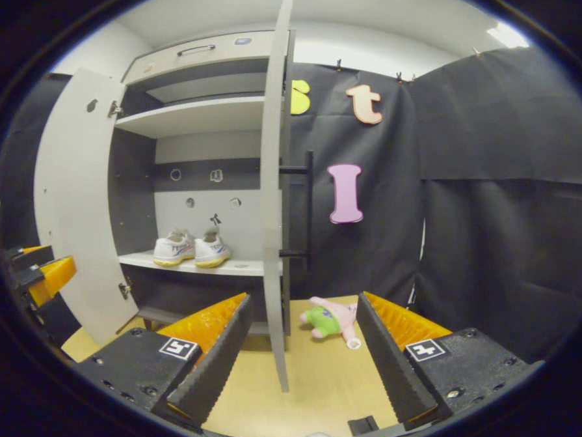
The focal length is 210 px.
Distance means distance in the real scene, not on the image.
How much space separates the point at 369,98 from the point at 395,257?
0.996 m

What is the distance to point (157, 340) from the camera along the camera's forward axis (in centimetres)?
6.5

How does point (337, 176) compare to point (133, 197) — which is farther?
point (337, 176)

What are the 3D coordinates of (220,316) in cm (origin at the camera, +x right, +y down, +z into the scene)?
(-4.5, 7.0, 11.2)

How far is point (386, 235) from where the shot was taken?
3.294 ft

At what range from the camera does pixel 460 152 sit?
2.045ft

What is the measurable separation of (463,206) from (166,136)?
1.252 m

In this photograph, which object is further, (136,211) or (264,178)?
(136,211)

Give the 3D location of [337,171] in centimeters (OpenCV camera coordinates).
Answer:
(22.3, -25.5, 95.9)

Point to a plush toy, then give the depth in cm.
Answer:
(334, 320), 63.2 cm

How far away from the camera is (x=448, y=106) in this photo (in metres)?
0.600

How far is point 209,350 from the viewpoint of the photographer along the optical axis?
0.076m

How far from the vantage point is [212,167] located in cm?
68.1

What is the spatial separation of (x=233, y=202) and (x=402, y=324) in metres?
0.681

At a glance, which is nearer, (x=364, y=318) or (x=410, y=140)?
(x=364, y=318)

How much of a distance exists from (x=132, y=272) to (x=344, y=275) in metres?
0.969

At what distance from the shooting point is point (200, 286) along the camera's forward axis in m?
0.707

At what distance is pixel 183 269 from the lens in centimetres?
45.9
